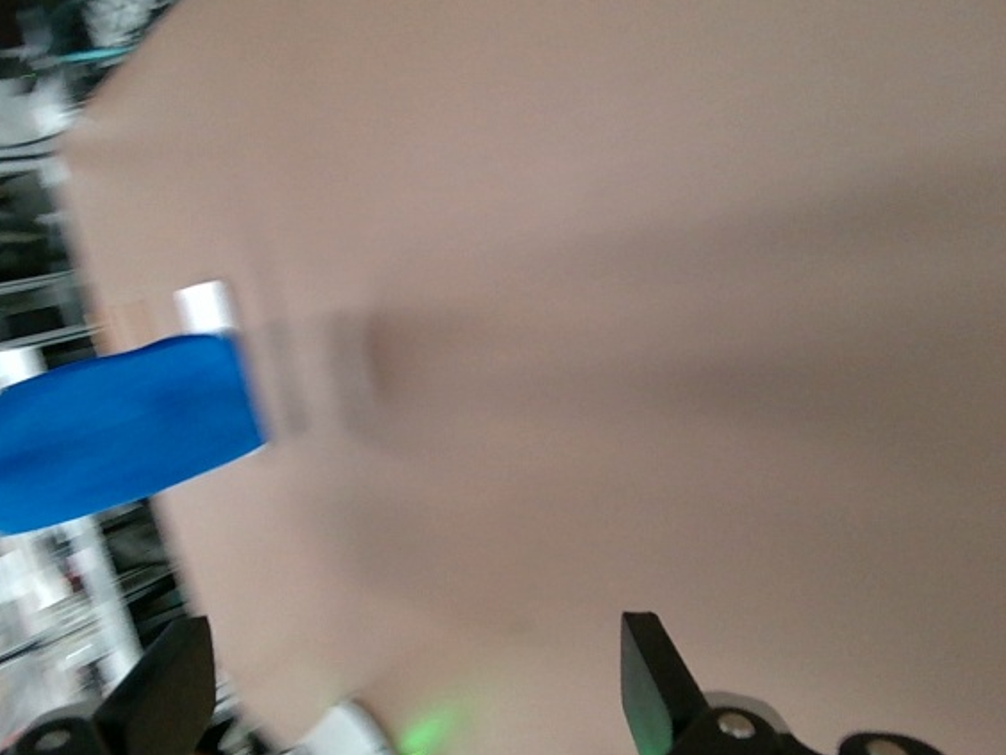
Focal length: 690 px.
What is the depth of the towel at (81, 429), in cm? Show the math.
Actual size ≈ 15.8 cm
Opposite edges: (62, 366), (105, 509)
Size in pixels = √((105 − 62)² + (509 − 366)²) = 149 px
Distance from the camera = focal length × actual size ÷ size in pixels = 690 × 15.8 ÷ 149 = 73.2 cm
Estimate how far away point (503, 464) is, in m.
0.602
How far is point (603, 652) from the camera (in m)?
0.569
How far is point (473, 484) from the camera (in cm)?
64.0
